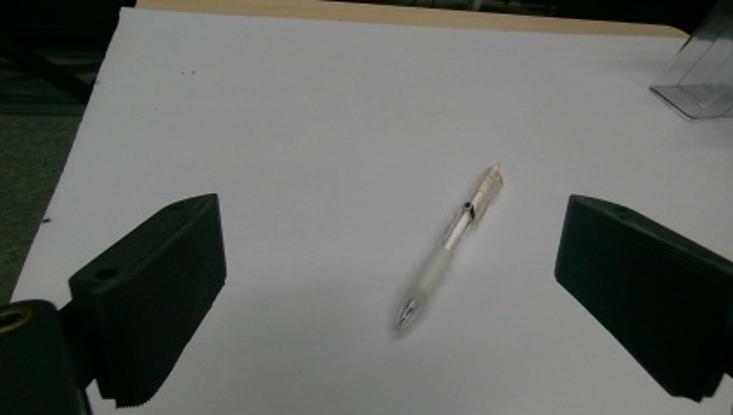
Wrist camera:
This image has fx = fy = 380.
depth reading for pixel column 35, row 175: 101.2cm.
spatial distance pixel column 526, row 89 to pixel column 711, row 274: 33.9cm.
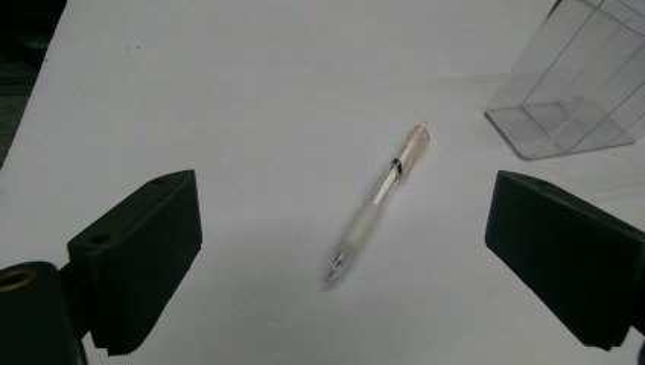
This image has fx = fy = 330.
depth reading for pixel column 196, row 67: 27.0cm.
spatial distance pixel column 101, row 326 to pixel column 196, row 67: 24.8cm.
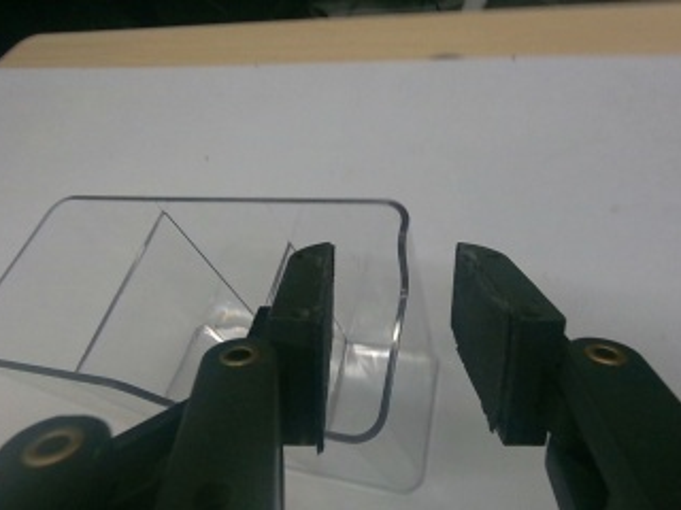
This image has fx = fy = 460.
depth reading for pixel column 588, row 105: 26.2cm.
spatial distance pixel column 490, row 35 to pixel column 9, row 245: 38.7cm.
